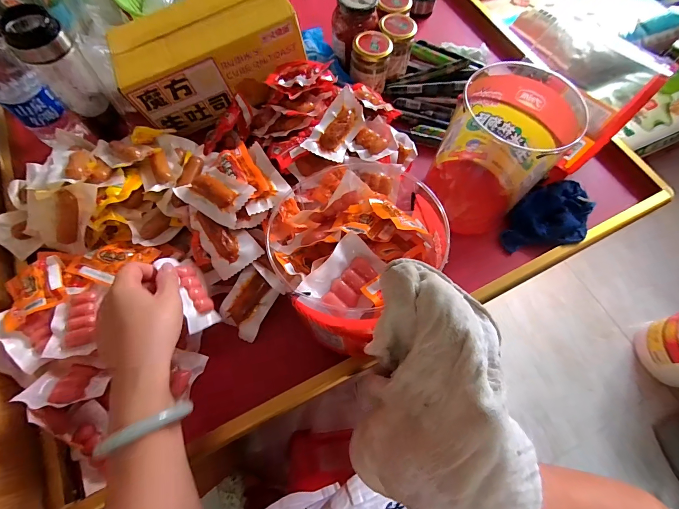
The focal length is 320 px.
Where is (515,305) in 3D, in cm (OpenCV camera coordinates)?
(66.5, 19.5, 122.7)

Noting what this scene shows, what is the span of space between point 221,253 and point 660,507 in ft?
1.616

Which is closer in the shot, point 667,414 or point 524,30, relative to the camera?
point 667,414

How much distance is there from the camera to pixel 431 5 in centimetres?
70.1

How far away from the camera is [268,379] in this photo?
0.421 meters

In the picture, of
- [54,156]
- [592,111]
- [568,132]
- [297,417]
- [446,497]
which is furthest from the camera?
[297,417]

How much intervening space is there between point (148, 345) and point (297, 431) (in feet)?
2.851

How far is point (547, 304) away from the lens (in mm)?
1229

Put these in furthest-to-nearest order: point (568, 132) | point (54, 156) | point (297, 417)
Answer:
point (297, 417) → point (54, 156) → point (568, 132)

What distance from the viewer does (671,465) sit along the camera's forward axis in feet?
3.341

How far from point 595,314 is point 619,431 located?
38.0 centimetres

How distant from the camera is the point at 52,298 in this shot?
0.372 m

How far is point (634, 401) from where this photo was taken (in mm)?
1089

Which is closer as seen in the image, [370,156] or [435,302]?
[435,302]

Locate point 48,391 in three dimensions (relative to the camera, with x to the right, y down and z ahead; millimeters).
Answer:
(-301, 142, 336)

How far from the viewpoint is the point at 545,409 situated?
1081mm

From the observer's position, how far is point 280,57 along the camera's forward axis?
0.498 metres

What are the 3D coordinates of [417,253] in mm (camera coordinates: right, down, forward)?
(84, -1, 351)

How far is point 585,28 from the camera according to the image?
1.335m

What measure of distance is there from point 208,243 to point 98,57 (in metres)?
0.434

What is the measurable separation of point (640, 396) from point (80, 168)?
5.303ft

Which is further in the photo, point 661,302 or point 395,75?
point 661,302

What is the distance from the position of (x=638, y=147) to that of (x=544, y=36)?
59.1cm
